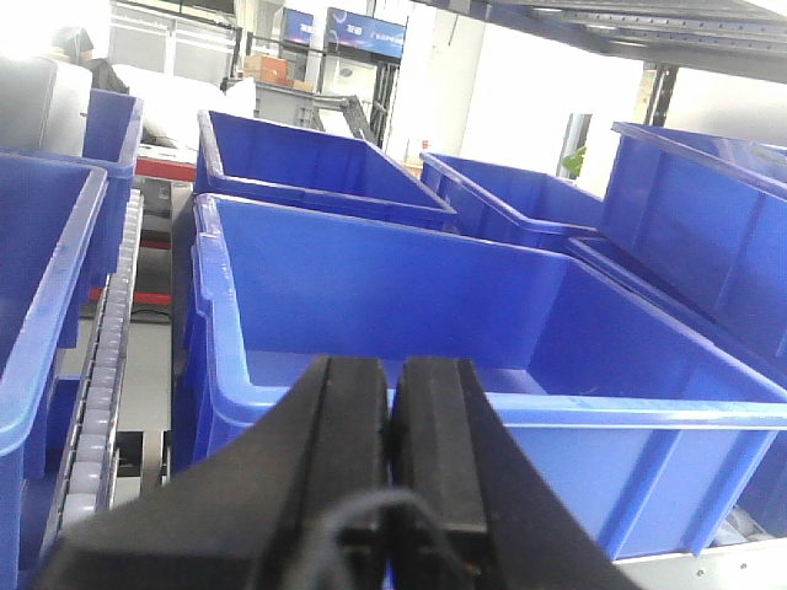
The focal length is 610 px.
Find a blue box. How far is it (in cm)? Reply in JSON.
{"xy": [261, 160], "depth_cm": 118.2}
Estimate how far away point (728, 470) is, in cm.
52.0
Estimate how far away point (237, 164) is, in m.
1.171
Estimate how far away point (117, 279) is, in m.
0.758
